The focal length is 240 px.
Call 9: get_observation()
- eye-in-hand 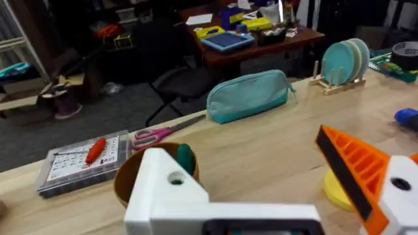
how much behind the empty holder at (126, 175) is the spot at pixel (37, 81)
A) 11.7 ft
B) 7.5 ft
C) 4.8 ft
B
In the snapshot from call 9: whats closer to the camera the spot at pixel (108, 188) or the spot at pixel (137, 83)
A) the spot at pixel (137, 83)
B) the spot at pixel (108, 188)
B
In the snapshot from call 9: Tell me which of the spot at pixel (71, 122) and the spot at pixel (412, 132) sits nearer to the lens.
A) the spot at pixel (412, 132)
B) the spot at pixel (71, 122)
A
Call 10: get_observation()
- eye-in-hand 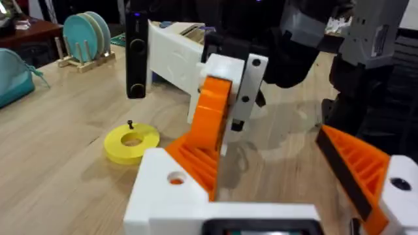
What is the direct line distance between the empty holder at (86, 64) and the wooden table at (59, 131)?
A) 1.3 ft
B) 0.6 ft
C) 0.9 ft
C
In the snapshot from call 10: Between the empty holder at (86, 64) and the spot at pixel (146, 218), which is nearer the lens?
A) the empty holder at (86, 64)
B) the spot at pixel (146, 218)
B
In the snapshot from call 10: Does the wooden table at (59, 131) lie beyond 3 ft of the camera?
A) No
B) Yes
A
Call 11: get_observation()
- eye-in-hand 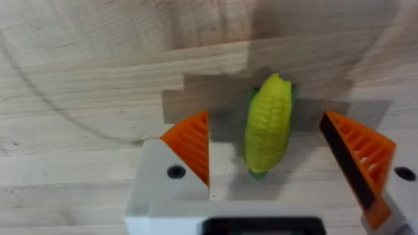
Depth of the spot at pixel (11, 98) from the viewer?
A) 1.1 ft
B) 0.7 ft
B
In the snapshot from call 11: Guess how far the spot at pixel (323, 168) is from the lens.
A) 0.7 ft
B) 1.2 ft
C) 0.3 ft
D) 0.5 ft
A
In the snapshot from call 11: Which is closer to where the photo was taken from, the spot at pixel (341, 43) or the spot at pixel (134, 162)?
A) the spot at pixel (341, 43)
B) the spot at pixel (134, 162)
A
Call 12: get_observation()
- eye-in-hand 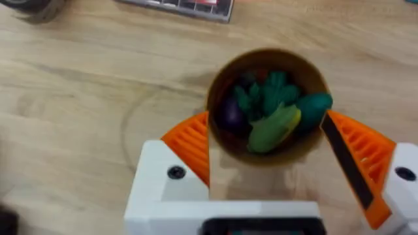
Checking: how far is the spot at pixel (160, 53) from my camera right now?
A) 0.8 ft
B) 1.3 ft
B
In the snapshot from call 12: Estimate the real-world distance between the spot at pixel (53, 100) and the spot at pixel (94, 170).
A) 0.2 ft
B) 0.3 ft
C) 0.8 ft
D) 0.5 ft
D
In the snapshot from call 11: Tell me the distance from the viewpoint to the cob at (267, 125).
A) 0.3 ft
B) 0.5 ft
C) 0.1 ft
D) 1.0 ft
B
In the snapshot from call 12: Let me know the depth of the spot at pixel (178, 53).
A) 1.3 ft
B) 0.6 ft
A
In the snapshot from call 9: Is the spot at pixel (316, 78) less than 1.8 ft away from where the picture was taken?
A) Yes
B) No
B
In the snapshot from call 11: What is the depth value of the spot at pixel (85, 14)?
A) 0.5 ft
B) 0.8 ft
A
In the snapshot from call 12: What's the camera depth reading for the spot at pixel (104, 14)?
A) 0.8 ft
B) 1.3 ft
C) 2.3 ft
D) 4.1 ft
B
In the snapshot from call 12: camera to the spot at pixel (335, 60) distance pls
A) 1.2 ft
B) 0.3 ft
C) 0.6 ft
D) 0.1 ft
A
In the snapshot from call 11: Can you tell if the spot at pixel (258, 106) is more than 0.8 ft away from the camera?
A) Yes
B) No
B
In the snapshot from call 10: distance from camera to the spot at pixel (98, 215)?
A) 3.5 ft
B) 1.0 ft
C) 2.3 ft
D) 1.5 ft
B
